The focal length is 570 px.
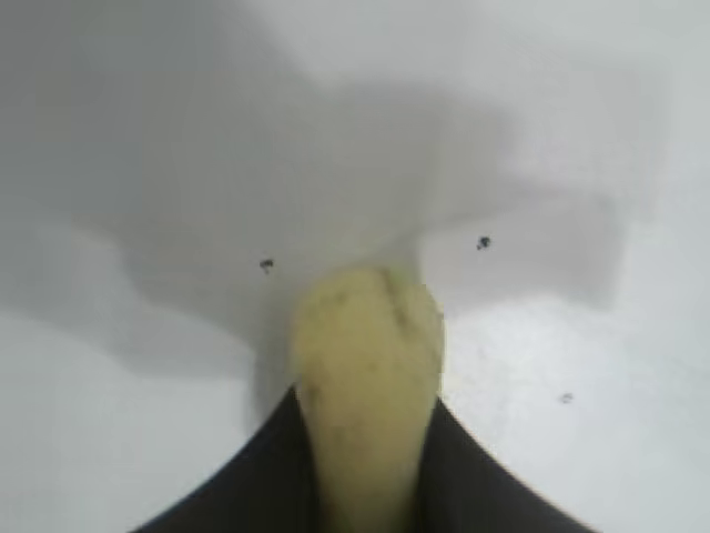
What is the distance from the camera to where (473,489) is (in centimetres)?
7.4

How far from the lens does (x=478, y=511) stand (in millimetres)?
69

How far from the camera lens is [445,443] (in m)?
0.086

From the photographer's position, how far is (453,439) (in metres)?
0.087

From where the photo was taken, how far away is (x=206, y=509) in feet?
0.222

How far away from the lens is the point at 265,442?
85 mm
